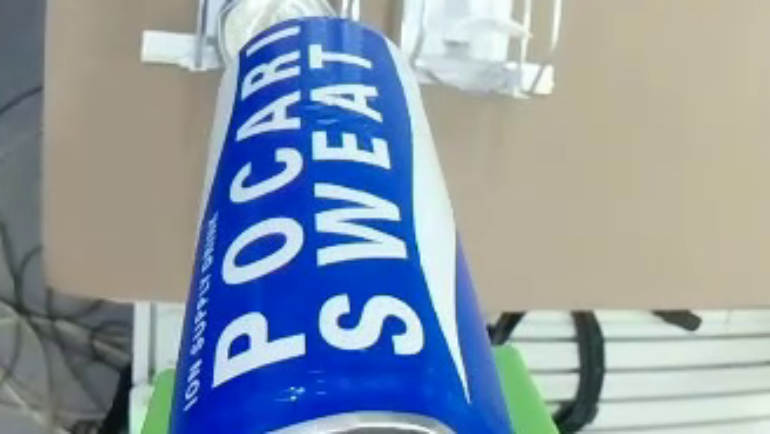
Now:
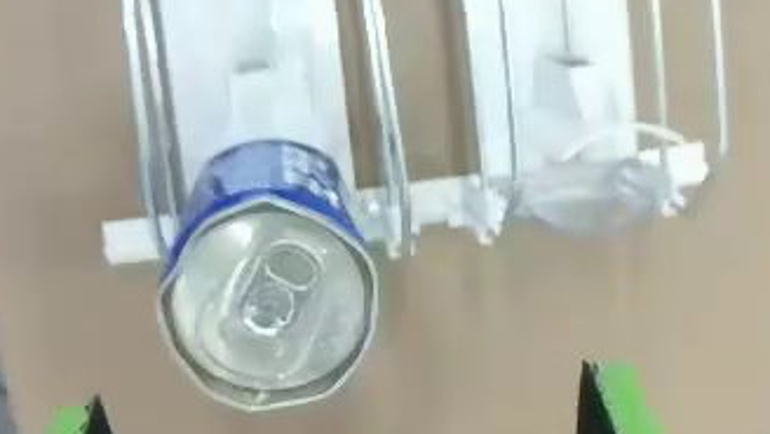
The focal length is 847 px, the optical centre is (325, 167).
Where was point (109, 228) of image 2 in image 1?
[147, 34]
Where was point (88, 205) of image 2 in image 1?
[138, 12]
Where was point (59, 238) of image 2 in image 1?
[111, 29]
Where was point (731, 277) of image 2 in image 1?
[565, 162]
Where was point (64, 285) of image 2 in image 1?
[105, 62]
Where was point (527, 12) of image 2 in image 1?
out of view
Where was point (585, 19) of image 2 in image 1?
out of view
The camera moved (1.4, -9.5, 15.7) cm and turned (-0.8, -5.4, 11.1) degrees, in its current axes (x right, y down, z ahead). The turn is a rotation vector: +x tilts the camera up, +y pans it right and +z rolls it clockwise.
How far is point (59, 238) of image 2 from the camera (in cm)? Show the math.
Same point in image 1: (111, 29)
Lens distortion: too large to triangulate
Depth by eye ≈ 33.0 cm
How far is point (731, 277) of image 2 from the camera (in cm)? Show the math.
Same point in image 1: (565, 162)
Lens distortion: too large to triangulate
Depth by eye ≈ 35.1 cm
